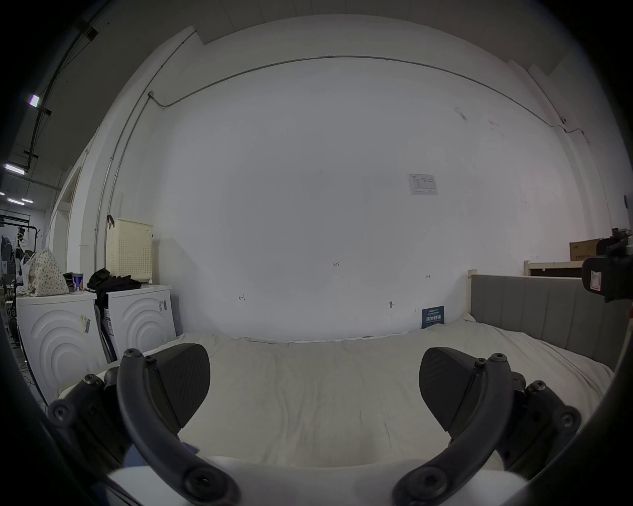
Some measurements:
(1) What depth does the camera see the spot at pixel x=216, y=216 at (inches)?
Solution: 49.0
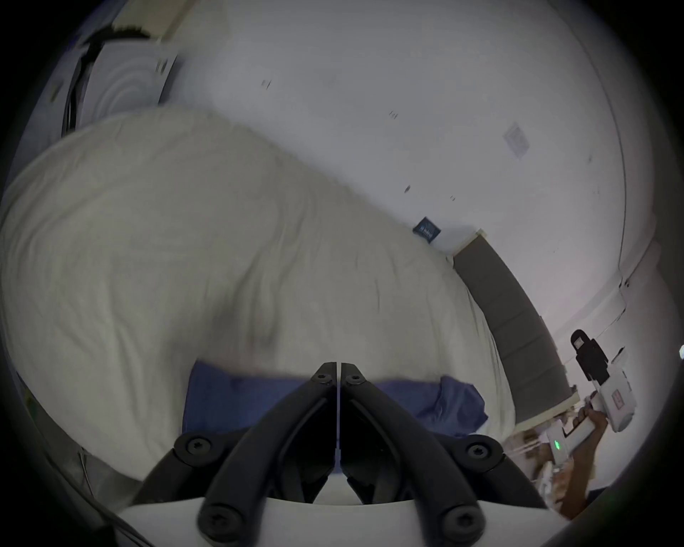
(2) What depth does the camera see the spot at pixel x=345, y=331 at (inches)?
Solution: 13.7
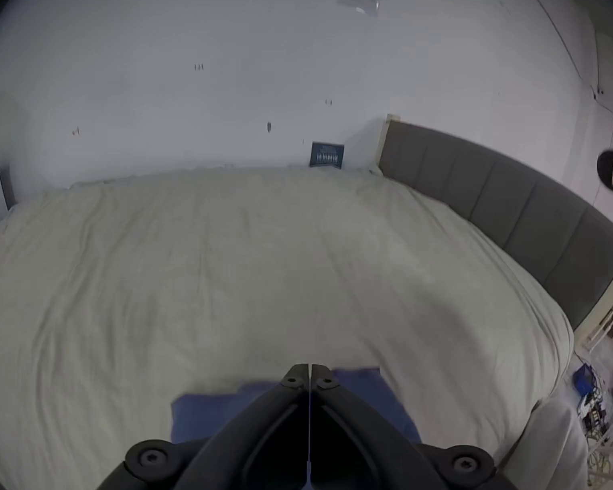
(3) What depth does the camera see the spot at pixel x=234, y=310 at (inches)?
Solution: 11.8
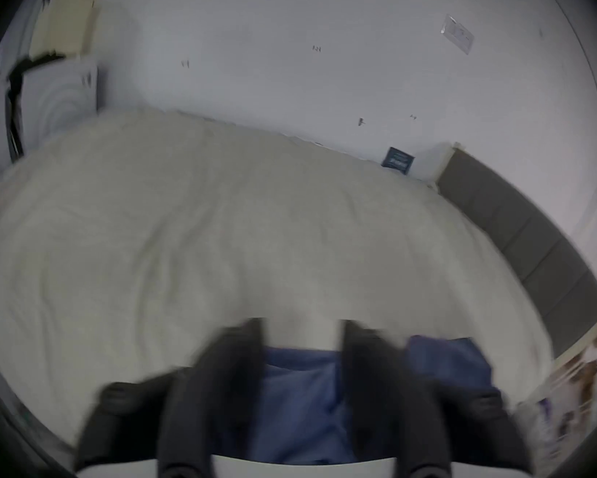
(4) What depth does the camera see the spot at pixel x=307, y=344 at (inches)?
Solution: 9.7
